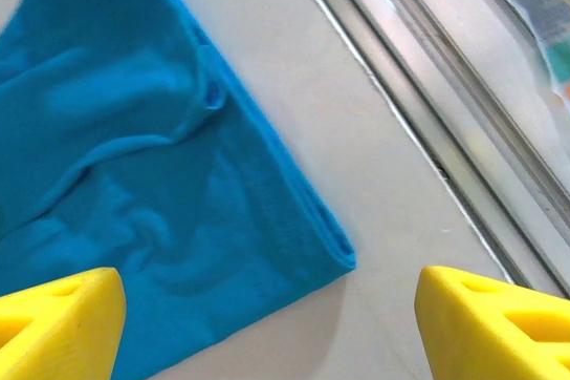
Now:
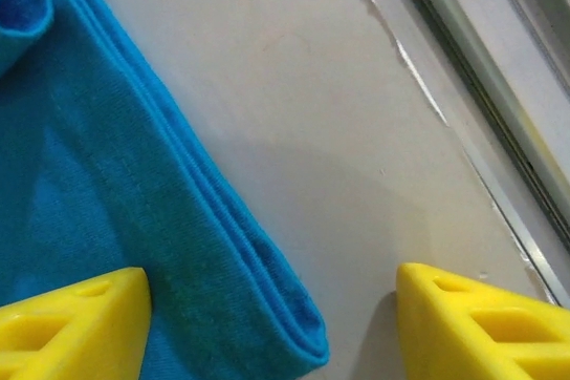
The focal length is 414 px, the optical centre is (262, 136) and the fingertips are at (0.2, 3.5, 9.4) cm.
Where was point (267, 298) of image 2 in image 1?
[321, 232]
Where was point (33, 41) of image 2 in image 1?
[217, 110]
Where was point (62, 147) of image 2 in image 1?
[223, 159]
